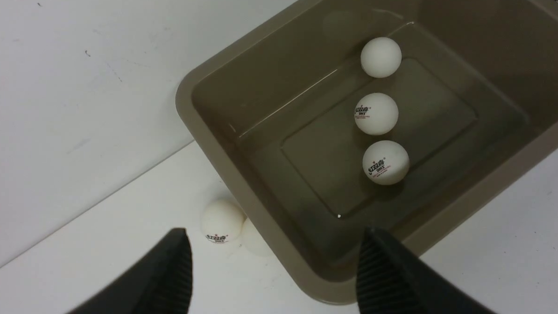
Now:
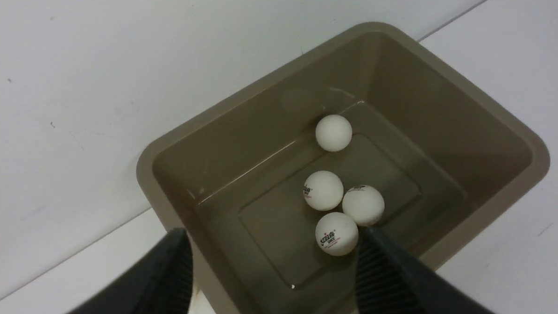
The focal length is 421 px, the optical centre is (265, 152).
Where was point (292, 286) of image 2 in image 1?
[338, 216]
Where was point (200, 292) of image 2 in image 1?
[248, 221]
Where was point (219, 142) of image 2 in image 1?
[259, 71]
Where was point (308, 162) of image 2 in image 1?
[354, 90]
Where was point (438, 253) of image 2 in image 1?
[500, 177]
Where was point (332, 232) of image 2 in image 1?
[381, 160]
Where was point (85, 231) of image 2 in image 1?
[130, 167]
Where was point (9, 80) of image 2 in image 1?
[39, 4]
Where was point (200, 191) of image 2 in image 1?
[240, 124]
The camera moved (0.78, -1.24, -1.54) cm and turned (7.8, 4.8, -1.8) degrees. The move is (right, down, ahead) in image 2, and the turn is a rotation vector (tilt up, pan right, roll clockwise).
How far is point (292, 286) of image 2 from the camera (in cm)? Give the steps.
In image 1: (338, 216)
Lens distortion: small
Without the rotation = (338, 216) rotated by (-7.8, -4.8, 1.8) degrees = (301, 277)
Shift in x = 301 - 292 = 9 px, too small to triangulate
Depth: about 39.4 cm
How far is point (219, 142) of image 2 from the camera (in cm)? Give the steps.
In image 1: (259, 71)
Lens distortion: small
Without the rotation = (259, 71) rotated by (-7.8, -4.8, 1.8) degrees = (226, 128)
Shift in y = 128 - 142 = -14 px
Pixels from centre = 128 - 152 = -24 px
Depth = (focal length * move down - pixels from centre * move ahead) / shift = (421 * (-1.24) - (-24) * (-1.54)) / (-14) = (-522.04 - 36.96) / (-14) = -559 / (-14) = 39.9 cm
